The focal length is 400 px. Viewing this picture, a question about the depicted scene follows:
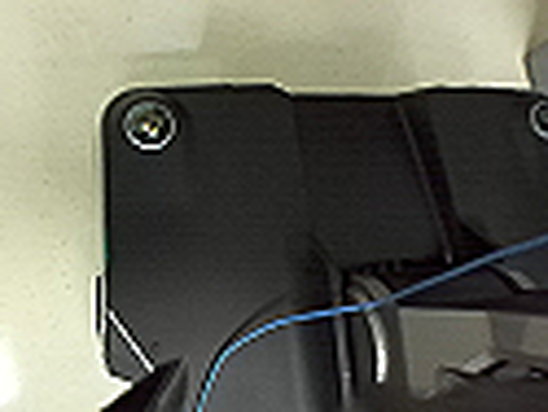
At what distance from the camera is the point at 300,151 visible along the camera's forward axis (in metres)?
0.512

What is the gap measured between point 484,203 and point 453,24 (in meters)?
0.619

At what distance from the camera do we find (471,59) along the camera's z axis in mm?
952

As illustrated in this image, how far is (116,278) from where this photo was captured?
1.305ft

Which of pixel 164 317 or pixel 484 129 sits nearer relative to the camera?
pixel 164 317

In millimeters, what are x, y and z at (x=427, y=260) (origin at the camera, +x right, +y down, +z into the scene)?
(188, 68, 506)

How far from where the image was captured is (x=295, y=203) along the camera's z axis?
45.2 centimetres

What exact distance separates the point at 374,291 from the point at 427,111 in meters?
0.293

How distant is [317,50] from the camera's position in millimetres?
845

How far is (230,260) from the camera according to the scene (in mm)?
422

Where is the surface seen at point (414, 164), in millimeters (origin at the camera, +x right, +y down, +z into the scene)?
(188, -56, 552)

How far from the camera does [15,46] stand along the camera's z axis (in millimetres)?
684

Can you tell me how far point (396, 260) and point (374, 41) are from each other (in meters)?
0.585

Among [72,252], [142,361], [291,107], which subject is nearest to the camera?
[142,361]

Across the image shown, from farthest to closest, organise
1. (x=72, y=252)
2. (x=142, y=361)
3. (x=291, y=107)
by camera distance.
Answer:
1. (x=72, y=252)
2. (x=291, y=107)
3. (x=142, y=361)

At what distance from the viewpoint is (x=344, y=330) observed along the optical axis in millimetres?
397

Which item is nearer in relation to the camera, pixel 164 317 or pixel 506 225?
pixel 164 317

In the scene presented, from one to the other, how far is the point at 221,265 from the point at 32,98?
0.521 metres

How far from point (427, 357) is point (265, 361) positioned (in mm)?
153

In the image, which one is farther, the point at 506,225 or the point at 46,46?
the point at 46,46

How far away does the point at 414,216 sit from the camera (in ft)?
1.715

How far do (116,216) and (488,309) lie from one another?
13.64 inches

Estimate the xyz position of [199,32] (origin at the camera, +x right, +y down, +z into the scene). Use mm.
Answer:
(-148, -343, 777)
